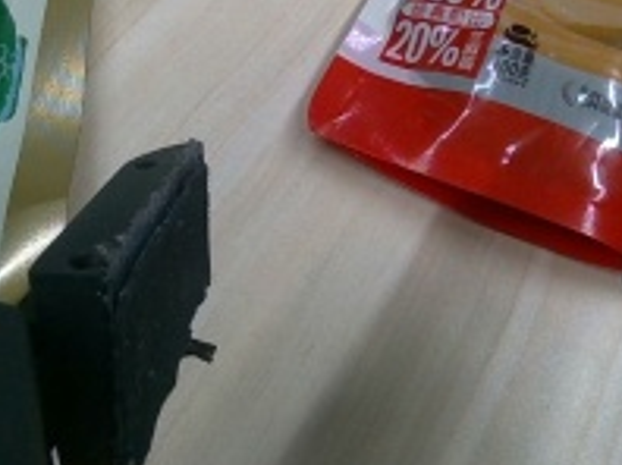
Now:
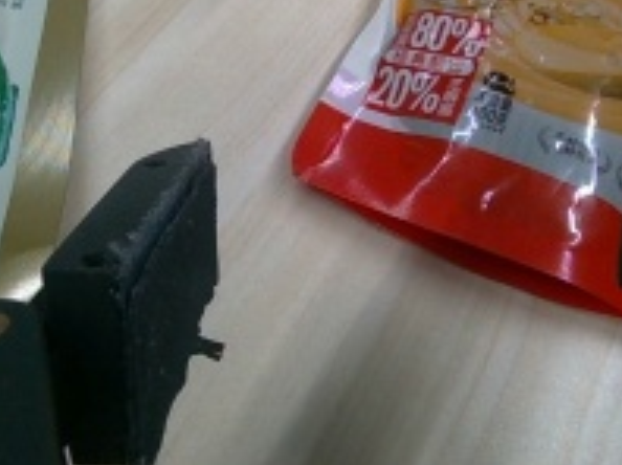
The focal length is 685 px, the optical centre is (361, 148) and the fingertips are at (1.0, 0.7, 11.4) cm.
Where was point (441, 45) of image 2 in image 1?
out of view
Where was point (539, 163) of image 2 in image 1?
[562, 116]
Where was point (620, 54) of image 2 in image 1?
out of view
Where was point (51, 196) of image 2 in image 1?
[65, 145]
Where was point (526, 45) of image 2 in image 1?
out of view
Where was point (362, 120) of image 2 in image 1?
[379, 74]
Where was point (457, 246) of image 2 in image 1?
[478, 201]
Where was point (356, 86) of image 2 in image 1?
[374, 39]
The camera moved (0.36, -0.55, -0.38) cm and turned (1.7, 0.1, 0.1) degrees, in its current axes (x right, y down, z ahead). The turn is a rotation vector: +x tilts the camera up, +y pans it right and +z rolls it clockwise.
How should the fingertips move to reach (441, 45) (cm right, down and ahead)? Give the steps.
Match in image 1: out of view, so can't triangulate
Estimated depth ~ 16.0 cm
Right of the camera = (x - centre x) * depth / focal length = (441 - 361) * 16.0 / 685 = 1.9 cm
Down from the camera = (y - centre y) * depth / focal length = (45 - 148) * 16.0 / 685 = -2.4 cm
Offset = (right, down, depth) - fingertips = (1.9, -2.4, 16.0) - (1.0, 0.7, 11.4) = (0.9, -3.1, 4.6) cm
Between the fingers? no
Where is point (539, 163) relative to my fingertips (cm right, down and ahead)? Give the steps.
Match in image 1: (562, 116)
Lens distortion: small
Corrected for the turn = (562, 116) rotated by (-1.7, -0.1, -0.1) degrees = (560, 136)
Disparity in y = 136 - 163 = -27 px
Pixels from centre = 136 - 148 = -12 px
Depth = (focal length * move down - pixels from centre * move ahead) / disparity = (685 * (-0.55) - (-12) * (-0.38)) / (-27) = (-376.75 - 4.56) / (-27) = -381.31 / (-27) = 14.1 cm
Right of the camera = (x - centre x) * depth / focal length = (539 - 361) * 14.1 / 685 = 3.7 cm
Down from the camera = (y - centre y) * depth / focal length = (163 - 148) * 14.1 / 685 = 0.3 cm
Offset = (right, down, depth) - fingertips = (3.7, 0.3, 14.1) - (1.0, 0.7, 11.4) = (2.7, -0.4, 2.7) cm
Between the fingers? no
